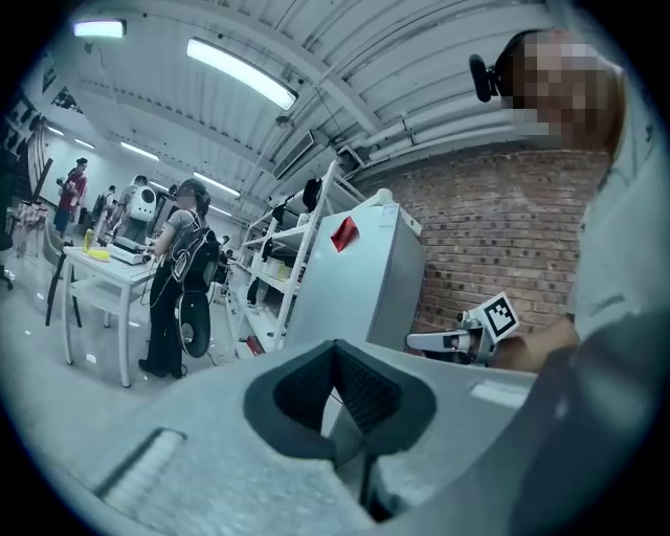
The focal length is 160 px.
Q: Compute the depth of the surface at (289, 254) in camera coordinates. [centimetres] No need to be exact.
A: 220 centimetres
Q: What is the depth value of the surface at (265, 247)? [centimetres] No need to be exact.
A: 147 centimetres
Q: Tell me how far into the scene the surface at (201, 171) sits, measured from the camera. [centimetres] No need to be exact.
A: 300 centimetres
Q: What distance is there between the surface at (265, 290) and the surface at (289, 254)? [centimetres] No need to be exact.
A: 63 centimetres
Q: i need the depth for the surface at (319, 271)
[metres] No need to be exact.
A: 0.84 metres
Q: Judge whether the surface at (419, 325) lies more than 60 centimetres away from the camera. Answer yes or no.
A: Yes
